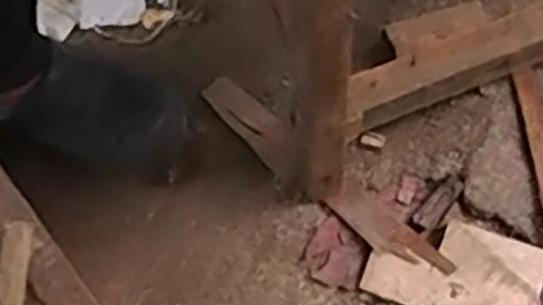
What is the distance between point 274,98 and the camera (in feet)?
3.193

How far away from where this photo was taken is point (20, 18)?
2.899 ft

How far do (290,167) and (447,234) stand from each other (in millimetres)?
181

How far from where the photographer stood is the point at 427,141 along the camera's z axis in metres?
0.942

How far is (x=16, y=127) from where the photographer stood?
0.958 metres

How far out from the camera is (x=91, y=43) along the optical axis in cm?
101.2

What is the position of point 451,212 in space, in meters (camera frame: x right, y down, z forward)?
(0.192, 0.064, 0.903)

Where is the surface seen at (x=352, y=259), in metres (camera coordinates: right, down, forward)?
(0.085, 0.112, 0.890)

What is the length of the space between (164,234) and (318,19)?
1.220 ft

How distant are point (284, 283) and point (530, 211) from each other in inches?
10.69

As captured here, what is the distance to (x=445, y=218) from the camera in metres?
0.898

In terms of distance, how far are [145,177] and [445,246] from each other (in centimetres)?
33.0

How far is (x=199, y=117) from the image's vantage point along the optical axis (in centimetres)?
96.9

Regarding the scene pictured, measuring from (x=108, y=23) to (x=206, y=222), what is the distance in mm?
275

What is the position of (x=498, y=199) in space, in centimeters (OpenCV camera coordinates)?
(24.3, 5.0, 90.1)

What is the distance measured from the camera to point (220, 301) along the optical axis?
87.8 centimetres

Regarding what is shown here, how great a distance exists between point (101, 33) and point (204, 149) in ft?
0.630

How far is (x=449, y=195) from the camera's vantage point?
0.908m
